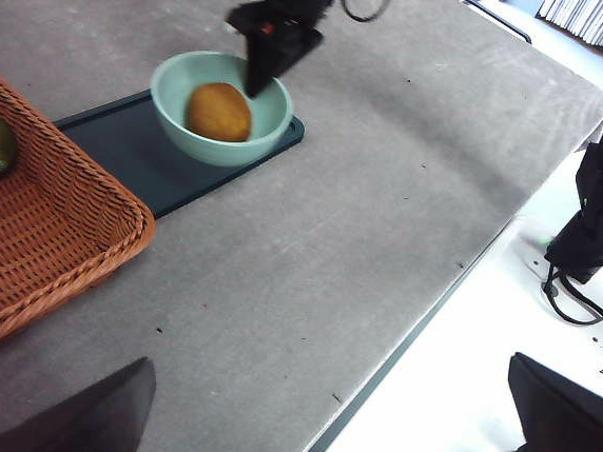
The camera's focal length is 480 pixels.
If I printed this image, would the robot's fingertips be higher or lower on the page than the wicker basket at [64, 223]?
Lower
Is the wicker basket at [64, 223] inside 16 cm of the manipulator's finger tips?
No
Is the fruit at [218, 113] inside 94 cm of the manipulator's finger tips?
Yes
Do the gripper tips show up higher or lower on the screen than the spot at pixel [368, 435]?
Higher
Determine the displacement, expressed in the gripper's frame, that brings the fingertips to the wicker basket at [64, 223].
23.9 cm to the left, 5.4 cm down, 30.4 cm forward
